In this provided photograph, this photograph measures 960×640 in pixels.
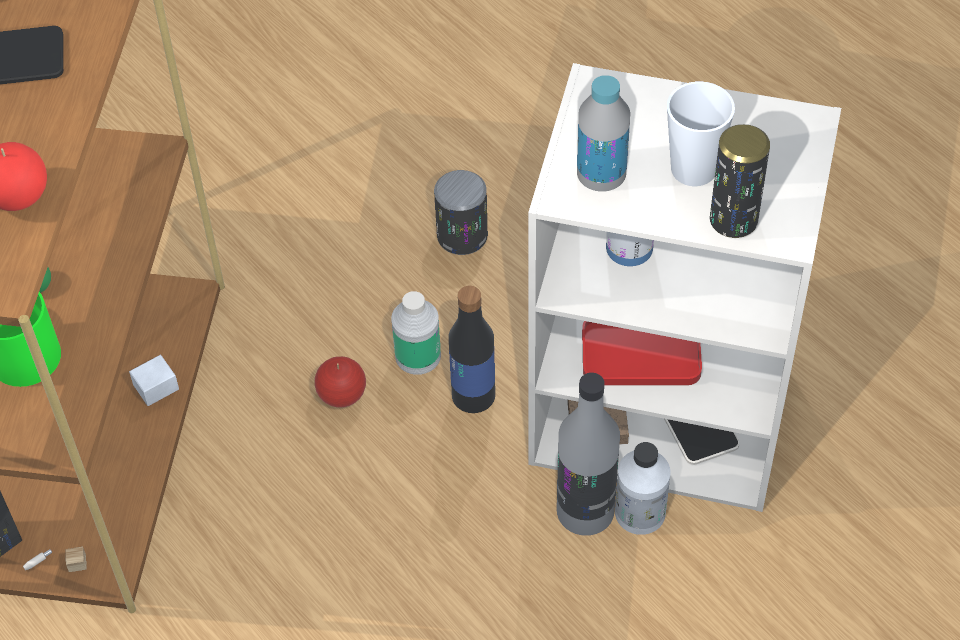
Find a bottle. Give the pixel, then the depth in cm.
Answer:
(416, 334), 253.3 cm

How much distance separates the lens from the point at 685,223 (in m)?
2.071

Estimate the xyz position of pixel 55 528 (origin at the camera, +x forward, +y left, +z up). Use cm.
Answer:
(246.1, 55.4, -27.2)

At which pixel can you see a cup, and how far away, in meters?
(697,130), 2.012 meters

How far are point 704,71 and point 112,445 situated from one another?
1.081 metres

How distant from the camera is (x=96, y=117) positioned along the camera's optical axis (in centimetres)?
205.4

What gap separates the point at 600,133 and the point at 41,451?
736 millimetres

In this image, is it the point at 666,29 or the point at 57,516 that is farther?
the point at 666,29

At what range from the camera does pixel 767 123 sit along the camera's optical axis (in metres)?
2.153

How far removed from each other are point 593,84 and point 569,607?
2.396 feet

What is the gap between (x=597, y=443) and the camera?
2292 mm

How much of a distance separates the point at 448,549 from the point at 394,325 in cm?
31.5

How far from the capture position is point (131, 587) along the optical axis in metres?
2.409

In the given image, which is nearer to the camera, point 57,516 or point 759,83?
point 57,516

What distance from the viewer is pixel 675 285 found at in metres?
2.240

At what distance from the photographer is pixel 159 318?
8.709 ft

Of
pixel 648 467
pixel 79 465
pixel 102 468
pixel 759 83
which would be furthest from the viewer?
pixel 759 83

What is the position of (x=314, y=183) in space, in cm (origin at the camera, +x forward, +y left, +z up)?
(281.1, 24.7, 20.3)

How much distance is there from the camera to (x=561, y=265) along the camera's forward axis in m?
2.261
